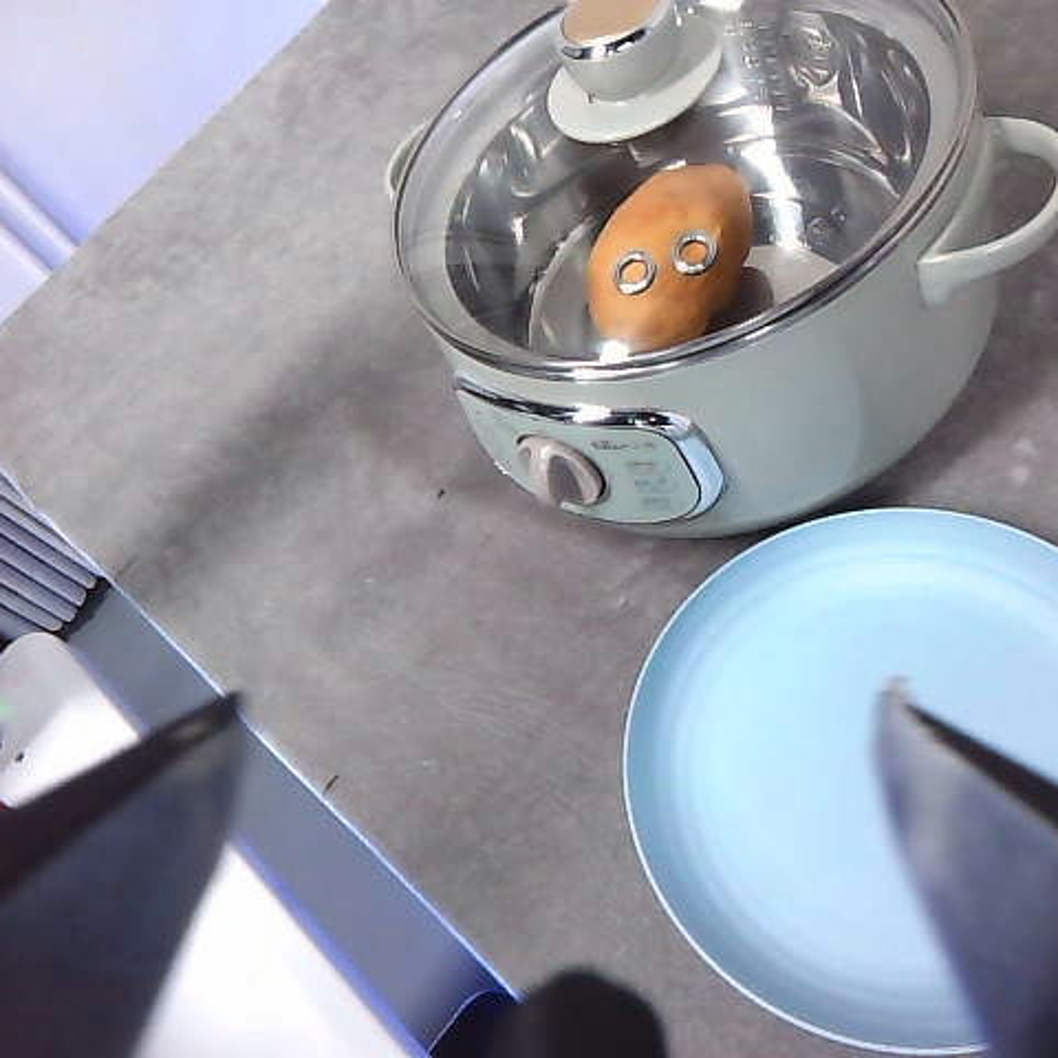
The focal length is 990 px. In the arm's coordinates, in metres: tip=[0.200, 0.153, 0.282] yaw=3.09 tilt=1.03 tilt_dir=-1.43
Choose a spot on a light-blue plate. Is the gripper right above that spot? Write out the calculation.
Light-blue plate: at (763, 843)
Spot straight below the gripper: (801, 1046)
Gap right in the picture ≈ -0.005 m
Gap up in the picture ≈ 0.069 m
Picture right, in the arm's axes = (cos(yaw), sin(yaw)) = (cos(3.09), sin(3.09)) = (-0.999, 0.052)
Picture up, in the arm's axes = (-sin(yaw), cos(yaw)) = (-0.052, -0.999)
Move = gap right · picture right + gap up · picture up = -0.005 · (-0.999, 0.052) + 0.069 · (-0.052, -0.999) = (0.001, -0.069) m
Goal = tip + move = (0.200, 0.153) + (0.001, -0.069) = (0.201, 0.084) m
Distance to move = √(0.001² + (-0.069)²) = 0.069 m
Lined up (within 0.02 m)? 0.069 ≥ 0.02, so no
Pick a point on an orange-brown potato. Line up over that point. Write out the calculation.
Orange-brown potato: at (695, 197)
Spot straight below the gripper: (801, 1046)
Gap right in the picture ≈ 0.010 m (measured in the arm's xy plane; from this camera angle, the point appears left of the landing spot)
Gap up in the picture ≈ 0.307 m
Picture right, in the arm's axes = (cos(yaw), sin(yaw)) = (cos(3.09), sin(3.09)) = (-0.999, 0.052)
Picture up, in the arm's axes = (-sin(yaw), cos(yaw)) = (-0.052, -0.999)
Move = gap right · picture right + gap up · picture up = 0.010 · (-0.999, 0.052) + 0.307 · (-0.052, -0.999) = (-0.026, -0.306) m
Goal = tip + move = (0.200, 0.153) + (-0.026, -0.306) = (0.174, -0.153) m
Distance to move = √((-0.026)² + (-0.306)²) = 0.307 m
Lined up before moving (within 0.02 m)? 0.307 ≥ 0.02, so no
